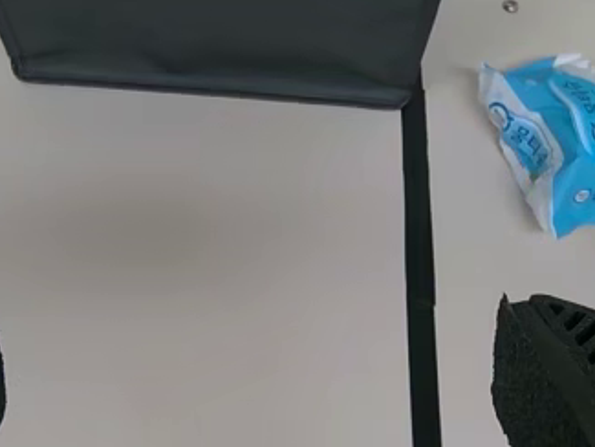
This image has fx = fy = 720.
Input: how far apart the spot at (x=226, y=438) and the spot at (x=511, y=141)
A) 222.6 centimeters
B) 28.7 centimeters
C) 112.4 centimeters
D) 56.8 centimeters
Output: B
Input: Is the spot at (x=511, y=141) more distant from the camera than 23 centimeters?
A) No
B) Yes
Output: B
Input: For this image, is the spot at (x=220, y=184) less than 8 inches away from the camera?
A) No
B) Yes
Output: A
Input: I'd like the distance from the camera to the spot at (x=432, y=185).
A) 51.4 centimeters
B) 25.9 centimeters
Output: A
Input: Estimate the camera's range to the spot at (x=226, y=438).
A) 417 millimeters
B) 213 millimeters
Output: A
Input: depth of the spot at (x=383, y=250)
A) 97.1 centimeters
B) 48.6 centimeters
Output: B
